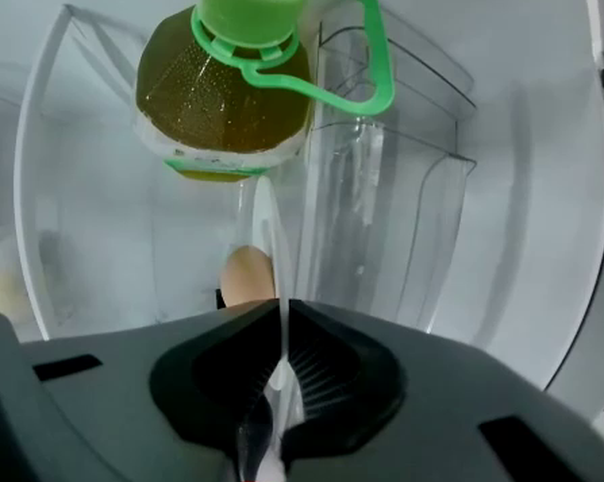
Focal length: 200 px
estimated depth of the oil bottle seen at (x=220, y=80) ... 6.1 cm
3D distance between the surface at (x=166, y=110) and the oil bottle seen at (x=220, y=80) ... 2.7 cm
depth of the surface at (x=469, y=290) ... 15.8 cm
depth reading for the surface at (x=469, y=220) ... 15.5 cm
